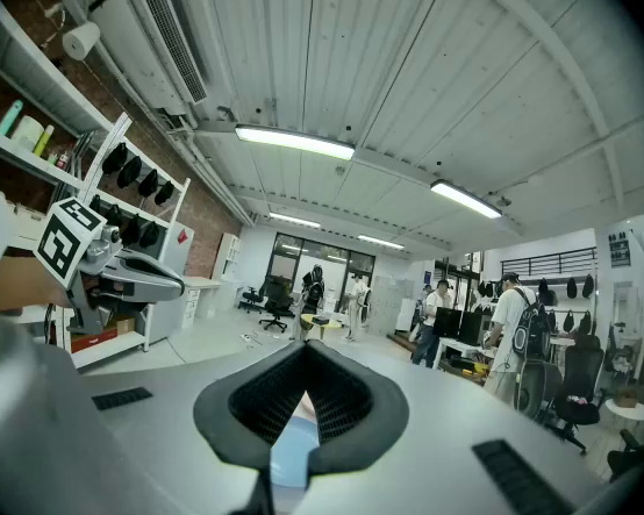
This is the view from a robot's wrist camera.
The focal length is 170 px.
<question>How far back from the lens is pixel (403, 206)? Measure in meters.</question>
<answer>Close to 3.06 m.</answer>
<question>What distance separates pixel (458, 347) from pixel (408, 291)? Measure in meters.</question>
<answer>Around 3.49 m, point to point.</answer>
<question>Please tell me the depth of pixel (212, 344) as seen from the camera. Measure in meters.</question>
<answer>2.10 m from the camera.</answer>
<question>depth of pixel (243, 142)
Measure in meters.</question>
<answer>Approximately 2.10 m.</answer>
